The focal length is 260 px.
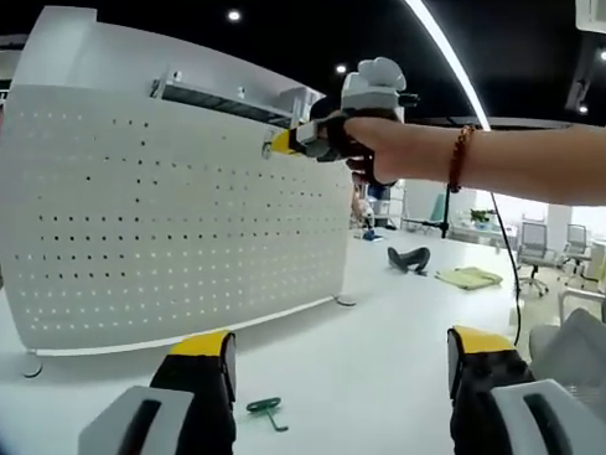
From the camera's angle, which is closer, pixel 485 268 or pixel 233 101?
pixel 485 268

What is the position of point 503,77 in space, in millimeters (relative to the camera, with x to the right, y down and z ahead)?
(2815, -2141, 2458)

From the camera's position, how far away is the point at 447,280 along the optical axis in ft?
2.63

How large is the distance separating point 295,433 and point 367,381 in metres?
0.14

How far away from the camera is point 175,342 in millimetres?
372

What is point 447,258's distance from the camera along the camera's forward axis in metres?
1.15

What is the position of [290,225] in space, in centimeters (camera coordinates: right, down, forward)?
(-2.4, -0.5, 51.1)

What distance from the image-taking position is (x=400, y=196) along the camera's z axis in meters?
4.73

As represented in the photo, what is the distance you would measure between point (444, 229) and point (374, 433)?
210.3 cm

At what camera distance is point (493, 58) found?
2.16m

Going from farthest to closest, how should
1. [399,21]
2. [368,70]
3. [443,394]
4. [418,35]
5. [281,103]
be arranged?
[281,103] > [418,35] > [399,21] > [443,394] > [368,70]

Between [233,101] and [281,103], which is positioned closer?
[233,101]

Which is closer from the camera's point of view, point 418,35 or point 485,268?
point 485,268

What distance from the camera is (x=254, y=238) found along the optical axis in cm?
46.1

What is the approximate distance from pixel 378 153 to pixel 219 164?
0.25 m

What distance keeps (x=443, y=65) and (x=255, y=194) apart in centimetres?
377.2

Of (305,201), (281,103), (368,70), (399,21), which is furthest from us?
(281,103)

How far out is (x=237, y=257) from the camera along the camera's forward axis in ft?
1.45

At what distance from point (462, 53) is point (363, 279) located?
10.936 ft

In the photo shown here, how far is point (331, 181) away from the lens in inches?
22.42

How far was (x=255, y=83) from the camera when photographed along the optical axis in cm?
296.4

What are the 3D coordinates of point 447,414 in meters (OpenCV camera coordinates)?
(0.175, 0.250, 0.237)

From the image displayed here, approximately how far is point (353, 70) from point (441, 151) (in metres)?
3.97
